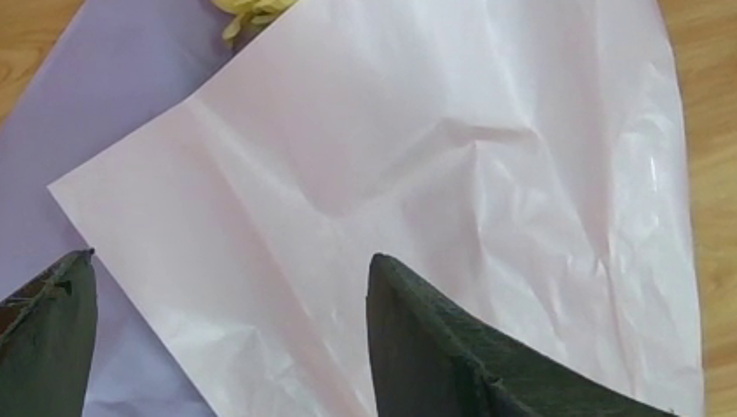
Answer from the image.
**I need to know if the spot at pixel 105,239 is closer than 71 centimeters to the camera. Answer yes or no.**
yes

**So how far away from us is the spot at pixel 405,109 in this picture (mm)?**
roughly 342 millimeters

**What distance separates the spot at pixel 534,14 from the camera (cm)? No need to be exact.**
roughly 34 centimeters

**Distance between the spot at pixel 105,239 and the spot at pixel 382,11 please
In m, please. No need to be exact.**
roughly 0.16 meters

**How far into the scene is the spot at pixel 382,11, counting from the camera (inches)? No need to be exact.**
roughly 13 inches

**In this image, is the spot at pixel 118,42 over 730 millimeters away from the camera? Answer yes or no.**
no

